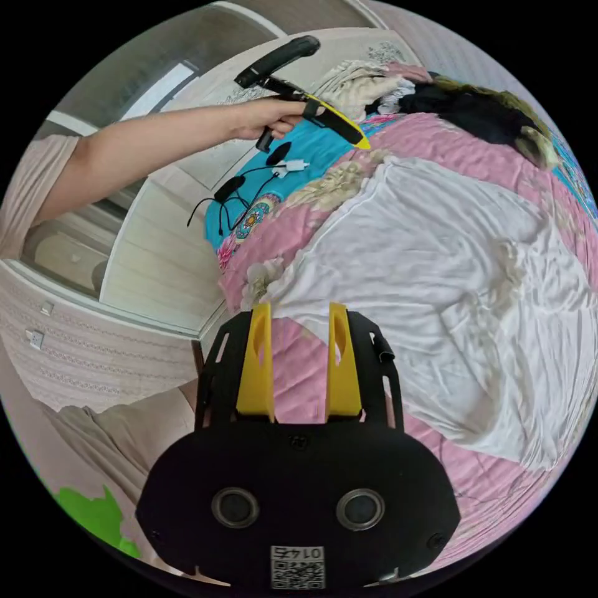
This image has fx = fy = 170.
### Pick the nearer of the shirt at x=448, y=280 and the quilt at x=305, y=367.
shirt

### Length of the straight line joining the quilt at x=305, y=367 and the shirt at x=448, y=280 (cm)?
21.4

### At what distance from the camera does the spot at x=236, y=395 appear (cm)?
6.2

